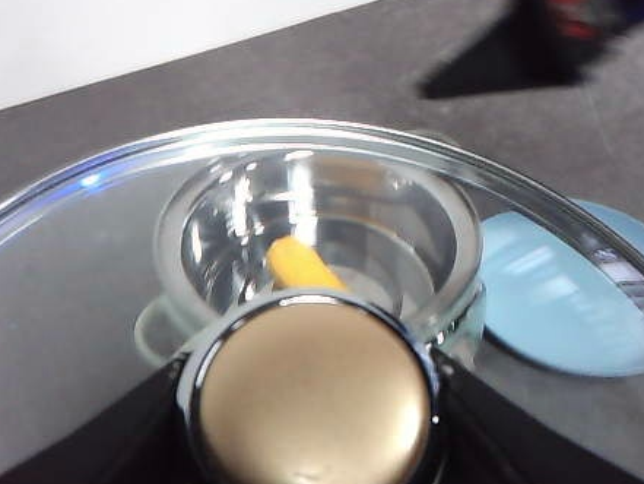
How far does the lid at (51, 325) lie from the point of view of this shot, in centimeters?
Answer:
The distance from the camera to the lid at (51, 325) is 58.2 cm.
I'd like the distance from the camera to the spot at pixel (269, 426). (in centimeters)
Answer:
From the lens, the spot at pixel (269, 426) is about 9.7 cm away.
I want the depth gap: how far behind the spot at pixel (421, 132) is the spot at pixel (246, 51), in centimeters?
Answer:
The depth of the spot at pixel (246, 51) exceeds that of the spot at pixel (421, 132) by 13.7 cm.
How far away does the spot at pixel (175, 440) sit from the point where this was shot, in centimeters?
Answer:
Looking through the camera, the spot at pixel (175, 440) is about 10.8 cm away.
What's the distance to the spot at pixel (432, 461) from the camera position, in centimeters?
Answer:
Seen from the camera, the spot at pixel (432, 461) lies at a depth of 9.9 cm.
